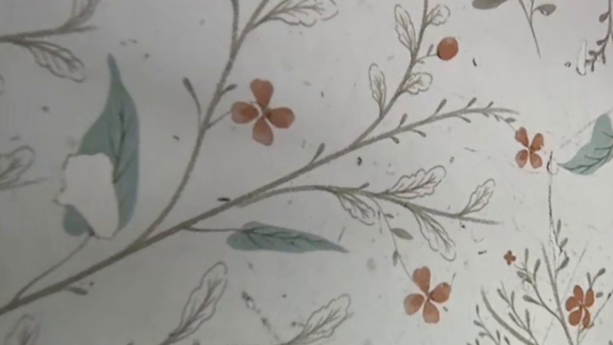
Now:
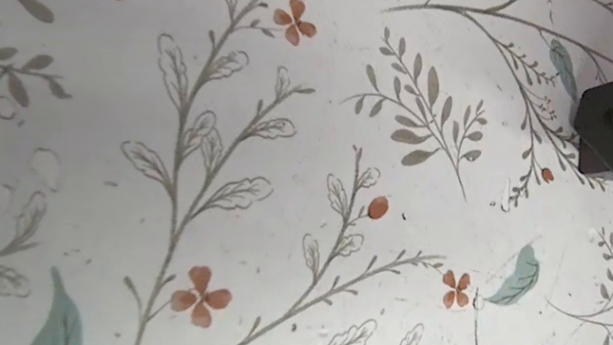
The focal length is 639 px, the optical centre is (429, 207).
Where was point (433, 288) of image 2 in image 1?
[505, 143]
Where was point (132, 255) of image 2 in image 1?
[192, 56]
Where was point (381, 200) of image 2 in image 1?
[451, 40]
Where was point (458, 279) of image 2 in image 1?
[531, 139]
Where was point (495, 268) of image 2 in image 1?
[570, 133]
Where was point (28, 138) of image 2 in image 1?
out of view
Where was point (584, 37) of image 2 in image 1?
out of view
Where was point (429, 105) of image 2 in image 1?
out of view
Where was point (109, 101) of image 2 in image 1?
out of view
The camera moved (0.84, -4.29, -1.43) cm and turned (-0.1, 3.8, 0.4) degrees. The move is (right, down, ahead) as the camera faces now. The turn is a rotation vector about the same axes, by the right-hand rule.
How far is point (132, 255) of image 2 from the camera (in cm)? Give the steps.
Match in image 1: (192, 56)
Lens distortion: small, but non-square pixels can throw off triangulation
Estimated depth: about 15.5 cm
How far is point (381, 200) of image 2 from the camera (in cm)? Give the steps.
Match in image 1: (451, 40)
Lens distortion: small, but non-square pixels can throw off triangulation
Estimated depth: about 19.7 cm
